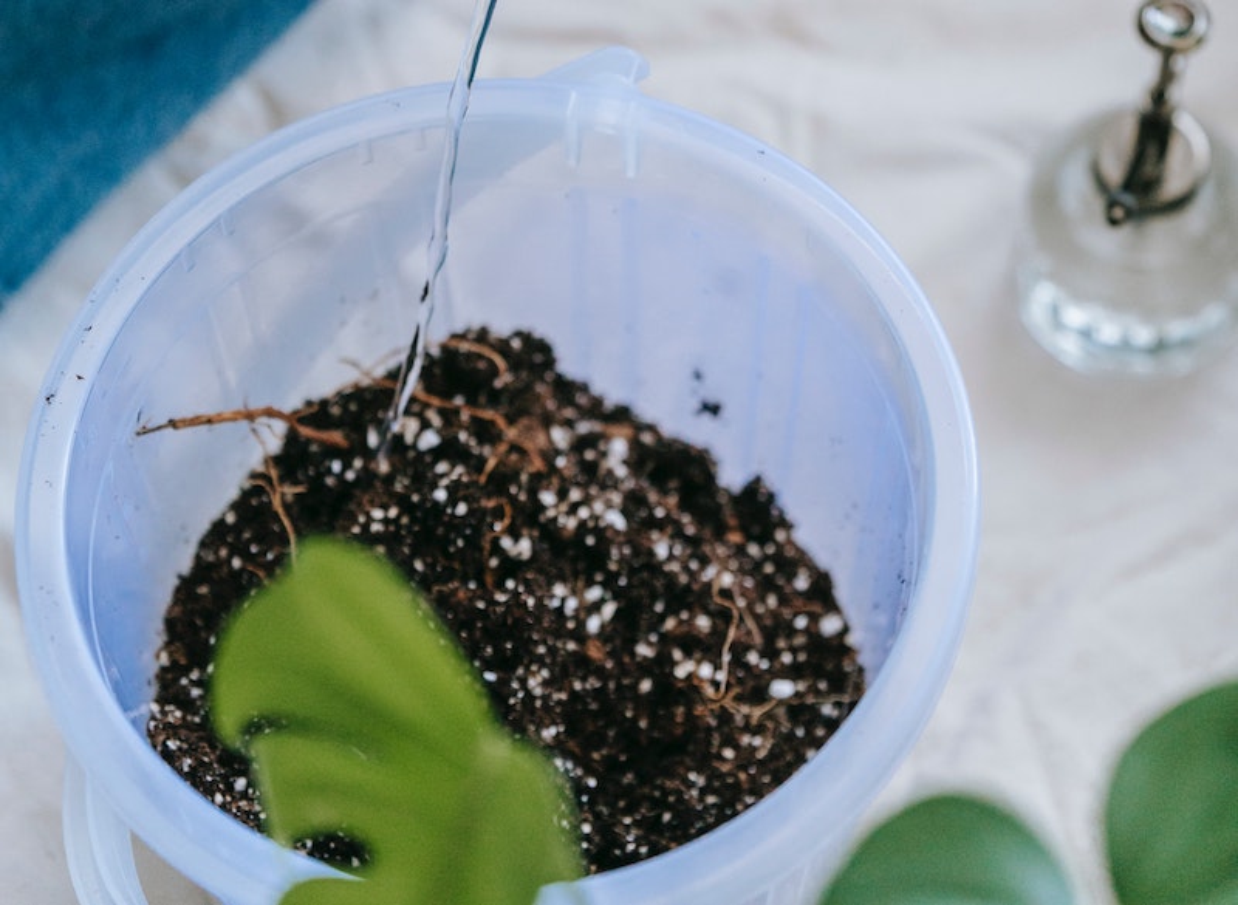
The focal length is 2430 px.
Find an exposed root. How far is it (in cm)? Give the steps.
Location: (253, 420)
Endpoints: (140, 427), (342, 433)
Span in pixels = sqrt((342 - 140)**2 + (433 - 427)**2) = 202 px
Physical span ~ 4.3 cm
Depth = focal length * physical span / span in pixels = 2430 * 4.3 / 202 = 51.7 cm
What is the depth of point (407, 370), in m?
0.520
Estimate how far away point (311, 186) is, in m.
0.486
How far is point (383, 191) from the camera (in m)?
0.502
